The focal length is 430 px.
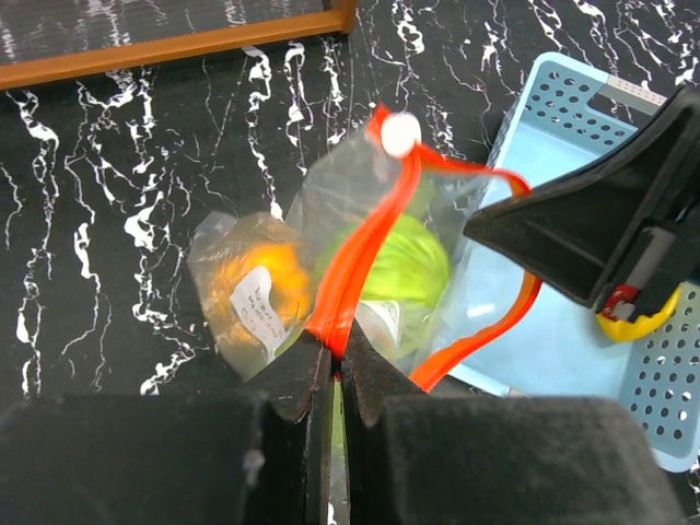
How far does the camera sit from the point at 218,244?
1.279 feet

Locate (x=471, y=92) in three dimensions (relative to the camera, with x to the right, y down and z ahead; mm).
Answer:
(138, -184, 455)

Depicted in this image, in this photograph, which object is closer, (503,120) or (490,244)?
(490,244)

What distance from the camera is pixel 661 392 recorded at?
0.35m

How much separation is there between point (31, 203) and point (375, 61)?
1.203 ft

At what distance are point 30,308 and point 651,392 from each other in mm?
543

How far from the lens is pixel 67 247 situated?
38.7cm

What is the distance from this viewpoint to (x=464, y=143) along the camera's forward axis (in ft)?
1.45

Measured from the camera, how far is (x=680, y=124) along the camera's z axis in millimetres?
163

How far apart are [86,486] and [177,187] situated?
1.354 ft

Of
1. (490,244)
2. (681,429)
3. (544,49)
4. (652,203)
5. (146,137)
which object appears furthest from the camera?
(544,49)

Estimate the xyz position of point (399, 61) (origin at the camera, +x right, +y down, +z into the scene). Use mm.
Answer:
(62, -218, 456)

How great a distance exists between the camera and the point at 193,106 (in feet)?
1.40

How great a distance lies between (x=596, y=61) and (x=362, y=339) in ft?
1.72

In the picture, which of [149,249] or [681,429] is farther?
[149,249]

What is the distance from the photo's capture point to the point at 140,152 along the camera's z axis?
41.2 cm

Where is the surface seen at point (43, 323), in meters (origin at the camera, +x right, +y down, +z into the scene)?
(-0.262, 0.051, 0.372)

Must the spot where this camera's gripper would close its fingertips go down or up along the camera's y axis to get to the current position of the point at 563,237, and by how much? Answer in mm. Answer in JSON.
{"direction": "up", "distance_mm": 33}

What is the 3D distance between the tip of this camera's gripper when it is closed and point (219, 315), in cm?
24.4

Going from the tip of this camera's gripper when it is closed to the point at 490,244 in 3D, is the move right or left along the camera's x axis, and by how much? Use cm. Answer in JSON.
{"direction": "right", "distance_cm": 8.6}

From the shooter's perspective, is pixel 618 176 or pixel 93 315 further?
pixel 93 315

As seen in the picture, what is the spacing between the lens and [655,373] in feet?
1.19

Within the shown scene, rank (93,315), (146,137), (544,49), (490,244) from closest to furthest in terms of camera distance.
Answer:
(490,244), (93,315), (146,137), (544,49)

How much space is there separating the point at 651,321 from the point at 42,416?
0.44 metres

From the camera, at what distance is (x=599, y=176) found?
189 mm

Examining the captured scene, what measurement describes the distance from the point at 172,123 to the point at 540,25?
0.42m

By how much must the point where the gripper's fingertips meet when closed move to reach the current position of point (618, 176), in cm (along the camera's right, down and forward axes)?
(12.2, -5.7, 3.5)
